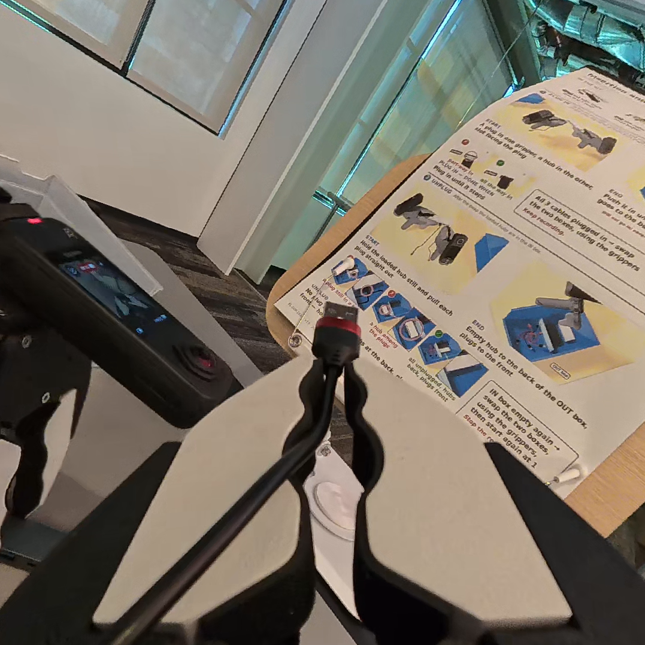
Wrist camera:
The photo places the point at (205, 490) at a depth of 0.08 m.
Between the instruction sheet seen at (574, 280) and the point at (93, 442), the distance is 0.40 m.
Out of the instruction sheet seen at (574, 280) and the point at (179, 108), closest to the camera is the instruction sheet seen at (574, 280).
The point at (179, 108) and the point at (205, 490) are 3.51 m apart.
Measured in 3D, the distance from the point at (276, 108) to the point at (243, 170) is 0.46 m.
The distance from the camera to the point at (276, 108) comes out to 3.51 m.
The distance from the camera to the point at (215, 443) is 0.09 m.
